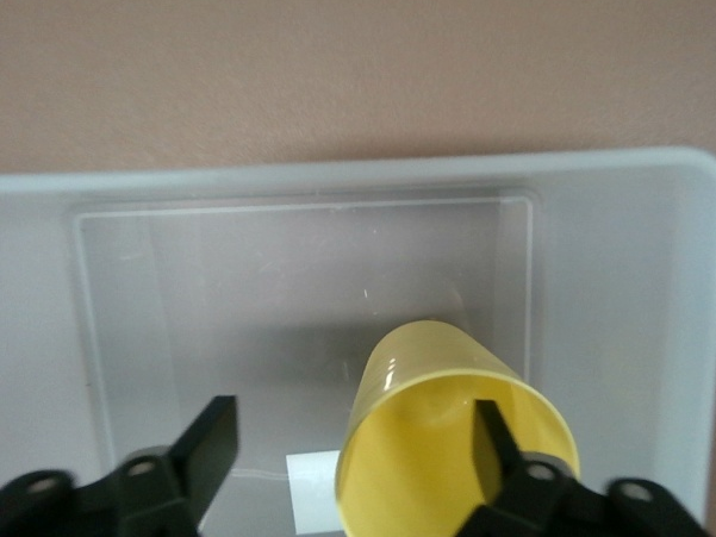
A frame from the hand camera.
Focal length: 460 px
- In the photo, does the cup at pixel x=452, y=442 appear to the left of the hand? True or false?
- False
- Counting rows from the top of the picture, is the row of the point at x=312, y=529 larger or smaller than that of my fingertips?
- Larger
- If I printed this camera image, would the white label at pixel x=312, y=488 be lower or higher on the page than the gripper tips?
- Lower
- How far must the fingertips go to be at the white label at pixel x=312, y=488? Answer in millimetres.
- Roughly 93mm
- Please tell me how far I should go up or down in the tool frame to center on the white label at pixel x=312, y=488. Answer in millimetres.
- Down 62mm
